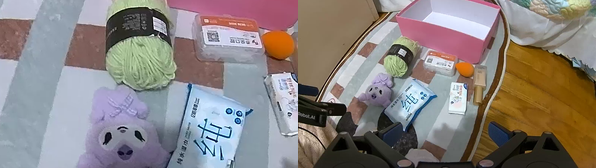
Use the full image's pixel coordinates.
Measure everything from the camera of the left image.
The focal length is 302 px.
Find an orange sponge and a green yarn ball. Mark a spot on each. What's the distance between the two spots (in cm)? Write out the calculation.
Orange sponge: at (277, 43), depth ~ 35.7 cm
Green yarn ball: at (140, 48), depth ~ 30.2 cm
Difference across the image ~ 18.6 cm
Depth difference = 35.7 - 30.2 = 5.5 cm
Straight-line distance = sqrt(difference across the image**2 + depth difference**2) = sqrt(18.6**2 + 5.5**2) = 19.4 cm
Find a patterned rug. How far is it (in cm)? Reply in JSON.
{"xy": [35, 81], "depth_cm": 35.9}
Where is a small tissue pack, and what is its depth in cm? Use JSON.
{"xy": [290, 103], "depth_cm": 33.7}
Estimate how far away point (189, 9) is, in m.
0.40
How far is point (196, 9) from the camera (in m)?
0.40
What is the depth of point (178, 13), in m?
0.40
